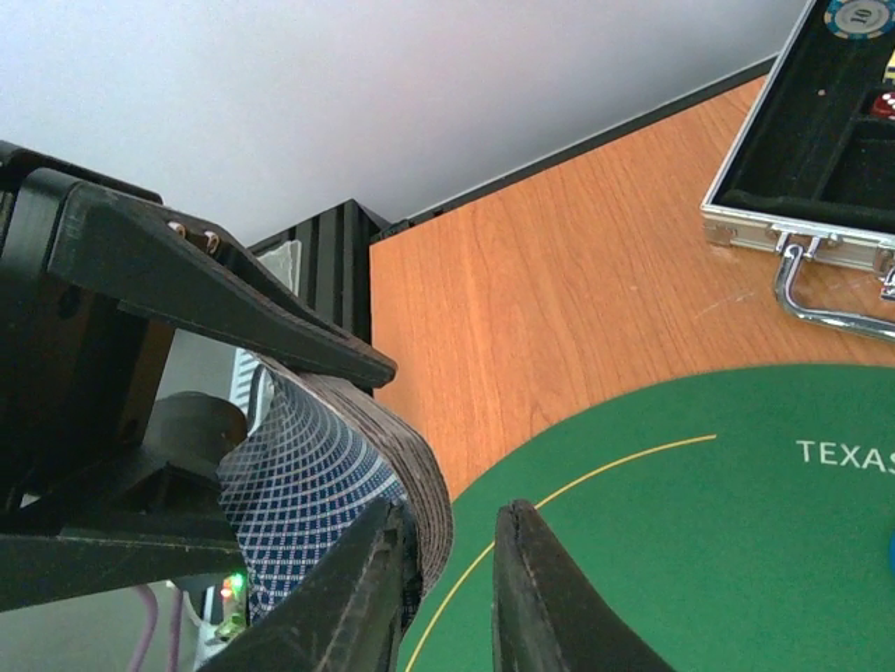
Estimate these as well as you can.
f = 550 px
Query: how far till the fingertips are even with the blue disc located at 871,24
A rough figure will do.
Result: 329 mm
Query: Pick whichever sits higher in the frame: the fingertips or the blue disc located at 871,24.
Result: the blue disc located at 871,24
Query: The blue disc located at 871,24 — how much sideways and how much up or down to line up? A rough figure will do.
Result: 263 mm right, then 87 mm up
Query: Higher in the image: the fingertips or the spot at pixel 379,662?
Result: the fingertips
